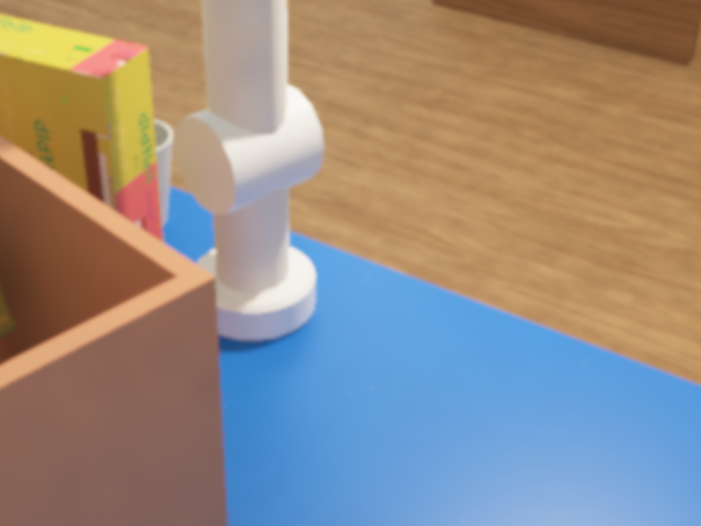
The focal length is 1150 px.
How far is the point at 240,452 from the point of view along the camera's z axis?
811 mm

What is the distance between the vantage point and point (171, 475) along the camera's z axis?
2.135 ft

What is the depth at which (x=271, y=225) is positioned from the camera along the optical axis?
2.890 ft

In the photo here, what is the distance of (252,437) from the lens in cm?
82.3

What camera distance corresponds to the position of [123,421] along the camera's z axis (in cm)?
60.1

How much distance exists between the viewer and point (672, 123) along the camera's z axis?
2.726 m

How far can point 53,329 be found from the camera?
0.755 metres

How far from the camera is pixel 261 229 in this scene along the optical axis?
87.8cm

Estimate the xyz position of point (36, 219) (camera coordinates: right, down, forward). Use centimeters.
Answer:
(-19.5, -2.7, 70.6)

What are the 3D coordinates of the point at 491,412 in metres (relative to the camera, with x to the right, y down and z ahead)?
(0.103, 0.110, 0.853)

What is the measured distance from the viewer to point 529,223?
7.725 ft
